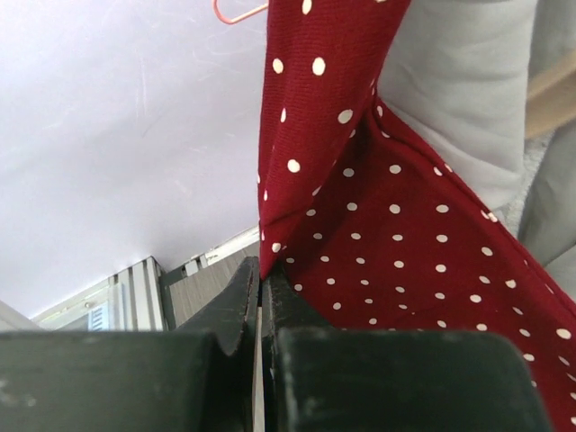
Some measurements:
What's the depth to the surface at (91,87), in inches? 20
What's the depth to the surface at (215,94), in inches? 23
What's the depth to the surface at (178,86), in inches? 22
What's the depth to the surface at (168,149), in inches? 24
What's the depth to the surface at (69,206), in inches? 24
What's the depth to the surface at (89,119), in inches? 21
